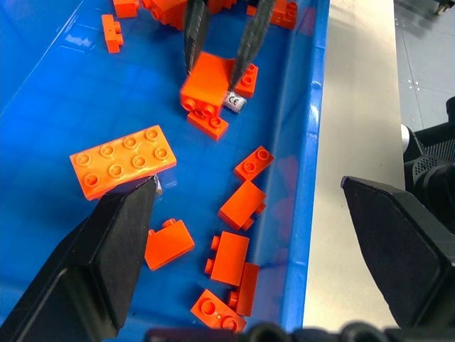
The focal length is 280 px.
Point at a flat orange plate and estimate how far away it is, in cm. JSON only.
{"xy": [123, 160], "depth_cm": 17.2}
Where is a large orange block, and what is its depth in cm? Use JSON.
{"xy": [209, 89], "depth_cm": 20.1}
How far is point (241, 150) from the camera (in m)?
0.210
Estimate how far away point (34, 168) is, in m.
0.182
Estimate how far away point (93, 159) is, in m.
0.169
